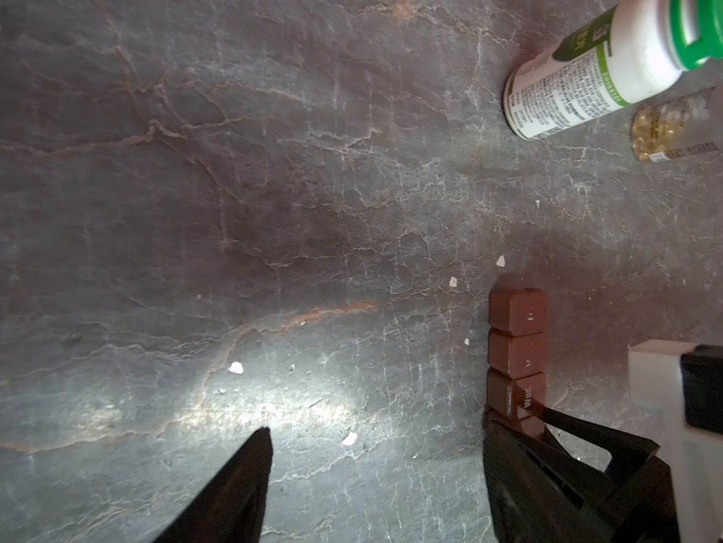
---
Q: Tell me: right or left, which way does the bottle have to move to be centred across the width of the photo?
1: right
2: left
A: 2
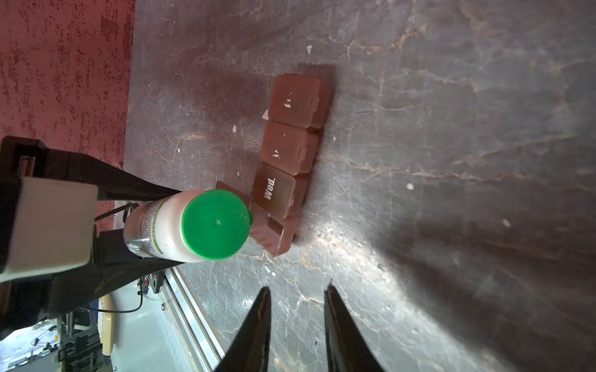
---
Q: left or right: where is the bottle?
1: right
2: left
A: 2
